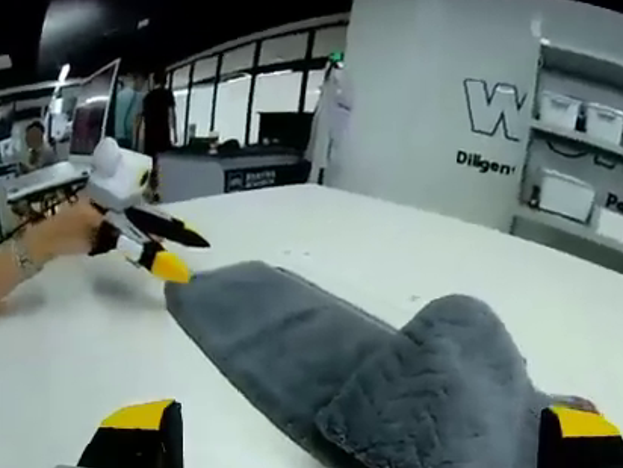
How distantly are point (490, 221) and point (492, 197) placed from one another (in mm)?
201

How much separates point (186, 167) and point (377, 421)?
2765 mm

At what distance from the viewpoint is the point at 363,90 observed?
2689 mm

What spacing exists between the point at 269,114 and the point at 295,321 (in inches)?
161.26

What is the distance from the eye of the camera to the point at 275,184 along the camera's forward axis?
8.998 ft

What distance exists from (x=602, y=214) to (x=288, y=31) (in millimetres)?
4134

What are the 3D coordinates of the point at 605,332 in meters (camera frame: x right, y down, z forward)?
(0.454, 0.144, 0.322)

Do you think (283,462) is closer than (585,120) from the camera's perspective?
Yes

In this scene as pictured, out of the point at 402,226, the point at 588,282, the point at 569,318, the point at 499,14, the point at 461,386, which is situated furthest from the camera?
the point at 499,14

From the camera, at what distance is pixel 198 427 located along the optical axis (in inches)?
7.88

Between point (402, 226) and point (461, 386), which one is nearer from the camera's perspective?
point (461, 386)

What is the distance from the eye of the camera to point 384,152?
272.8 centimetres

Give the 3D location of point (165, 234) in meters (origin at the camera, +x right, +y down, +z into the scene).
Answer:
(-0.205, -0.004, 0.415)

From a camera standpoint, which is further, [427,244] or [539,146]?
[539,146]

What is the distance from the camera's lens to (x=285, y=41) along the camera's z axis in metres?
3.905

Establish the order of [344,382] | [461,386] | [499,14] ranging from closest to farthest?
[461,386] < [344,382] < [499,14]

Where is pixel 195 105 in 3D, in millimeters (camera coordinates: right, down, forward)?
(-2207, -2417, 5394)

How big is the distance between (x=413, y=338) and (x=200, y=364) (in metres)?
0.195

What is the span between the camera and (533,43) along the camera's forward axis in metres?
1.777

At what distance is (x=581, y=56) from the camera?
4.016 feet

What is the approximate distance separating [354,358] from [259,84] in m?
4.764

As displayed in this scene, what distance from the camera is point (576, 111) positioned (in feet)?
4.576

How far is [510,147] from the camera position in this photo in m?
2.106
